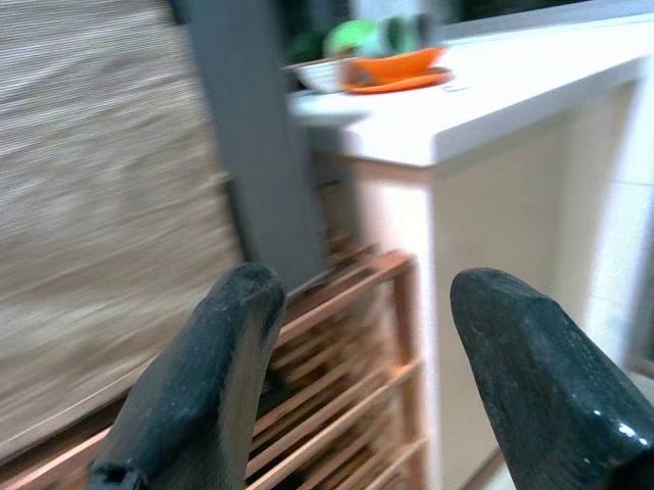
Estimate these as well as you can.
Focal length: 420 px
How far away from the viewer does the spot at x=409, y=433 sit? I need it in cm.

It's about 71.4cm away.

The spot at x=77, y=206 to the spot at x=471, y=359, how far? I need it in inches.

Roughly 12.2in in a straight line.

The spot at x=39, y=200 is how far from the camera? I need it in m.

The spot at x=39, y=200 sits about 0.293m away.

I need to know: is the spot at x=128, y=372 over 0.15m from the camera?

yes

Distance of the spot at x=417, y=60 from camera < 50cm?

no

